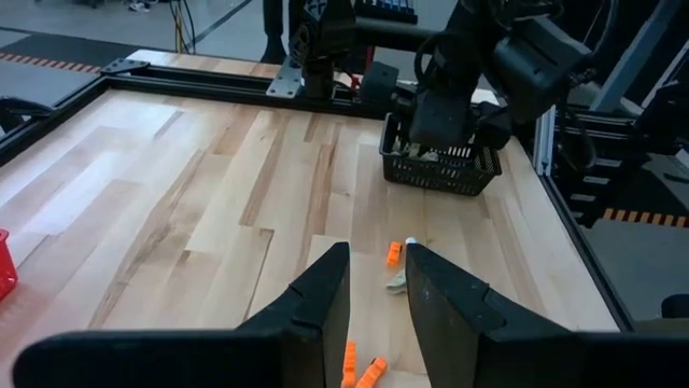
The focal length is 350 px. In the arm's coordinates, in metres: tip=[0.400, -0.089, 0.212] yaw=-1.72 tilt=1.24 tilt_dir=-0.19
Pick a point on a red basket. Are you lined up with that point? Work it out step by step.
Red basket: pixel (8, 273)
Spot straight below the gripper: below the picture
Error right in the picture ≈ -0.290 m
Error up in the picture ≈ 0.121 m
Picture right, in the arm's axes = (cos(yaw), sin(yaw)) = (cos(-1.72), sin(-1.72)) = (-0.149, -0.989)
Picture up, in the arm's axes = (-sin(yaw), cos(yaw)) = (0.989, -0.149)
Move = error right · picture right + error up · picture up = -0.290 · (-0.149, -0.989) + 0.121 · (0.989, -0.149) = (0.163, 0.269) m
New position = tip + move = (0.400, -0.089) + (0.163, 0.269) = (0.563, 0.180) m
Length of the move = √(0.163² + 0.269²) = 0.315 m
Lined up (within 0.02 m)? 0.315 ≥ 0.02, so no
